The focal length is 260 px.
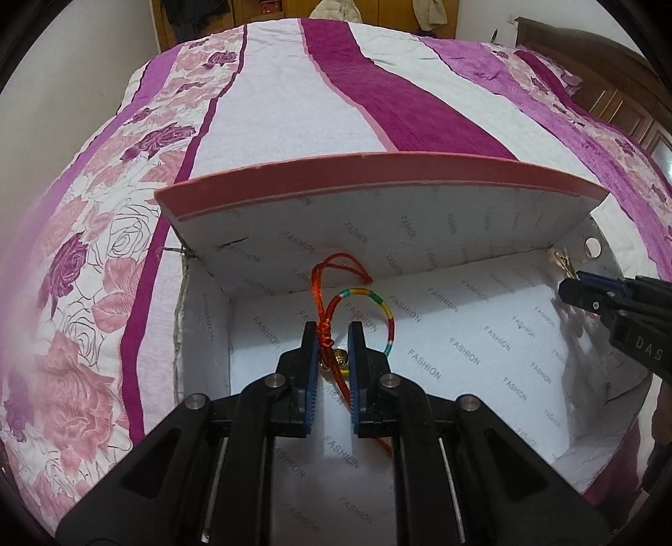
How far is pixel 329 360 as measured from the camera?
0.377ft

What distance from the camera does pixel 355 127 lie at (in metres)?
0.26

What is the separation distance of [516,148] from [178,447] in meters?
0.43

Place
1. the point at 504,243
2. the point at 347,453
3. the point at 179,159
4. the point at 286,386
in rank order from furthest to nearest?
the point at 179,159 > the point at 504,243 > the point at 347,453 > the point at 286,386

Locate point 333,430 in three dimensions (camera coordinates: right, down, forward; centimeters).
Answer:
(0.1, 7.5, 10.2)

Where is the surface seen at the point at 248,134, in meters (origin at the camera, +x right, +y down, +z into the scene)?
(-0.094, -0.149, 0.251)

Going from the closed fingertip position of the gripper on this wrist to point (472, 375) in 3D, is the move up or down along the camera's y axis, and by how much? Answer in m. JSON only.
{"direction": "down", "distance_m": 0.023}

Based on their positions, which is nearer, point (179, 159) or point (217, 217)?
point (217, 217)

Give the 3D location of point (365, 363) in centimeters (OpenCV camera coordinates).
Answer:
(1.2, 3.5, 8.9)

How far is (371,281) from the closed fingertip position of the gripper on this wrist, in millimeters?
40

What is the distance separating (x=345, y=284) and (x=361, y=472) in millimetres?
102

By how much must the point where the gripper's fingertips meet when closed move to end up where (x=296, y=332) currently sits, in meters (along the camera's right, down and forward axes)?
(-0.018, -0.001, 0.000)

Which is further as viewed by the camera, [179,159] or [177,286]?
[179,159]

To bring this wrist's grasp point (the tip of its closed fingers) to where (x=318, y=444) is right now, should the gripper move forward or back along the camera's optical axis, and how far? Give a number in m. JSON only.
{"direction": "back", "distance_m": 0.032}

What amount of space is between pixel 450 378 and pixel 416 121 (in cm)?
29.9

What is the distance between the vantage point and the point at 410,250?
0.14 m

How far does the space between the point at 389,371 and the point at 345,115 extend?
295mm

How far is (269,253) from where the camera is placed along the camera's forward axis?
114mm

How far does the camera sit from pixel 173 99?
39.9cm

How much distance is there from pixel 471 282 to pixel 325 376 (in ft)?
0.35

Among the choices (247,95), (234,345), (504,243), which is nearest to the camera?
(234,345)

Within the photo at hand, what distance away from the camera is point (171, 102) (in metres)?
0.39

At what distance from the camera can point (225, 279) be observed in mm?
123

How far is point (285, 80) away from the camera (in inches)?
15.76

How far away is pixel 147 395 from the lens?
103 millimetres

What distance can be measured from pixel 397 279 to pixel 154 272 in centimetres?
15.8

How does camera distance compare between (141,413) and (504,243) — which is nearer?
(141,413)
